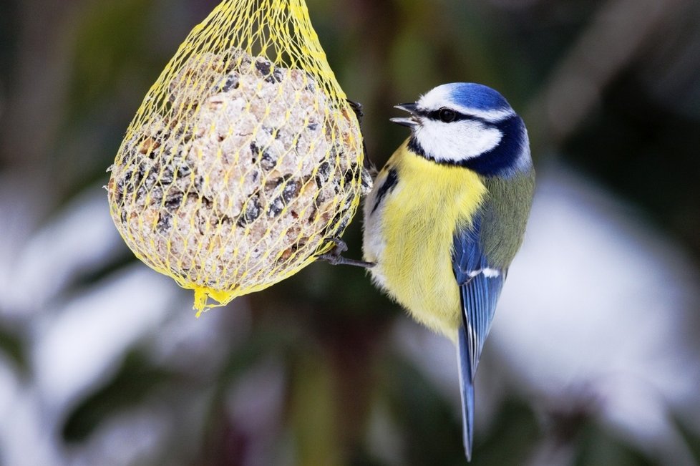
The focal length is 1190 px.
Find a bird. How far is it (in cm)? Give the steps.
Location: (451, 217)
Endpoints: (462, 82), (465, 454)
Size in the image = √((465 − 462)² + (454 − 82)²) = 372 px
Real size ≈ 10.8 cm
Distance = focal length × real size ÷ size in the image = 1190 × 10.8 ÷ 372 = 34.5 cm
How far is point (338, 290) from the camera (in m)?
0.39
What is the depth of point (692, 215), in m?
0.43
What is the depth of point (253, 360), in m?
0.38
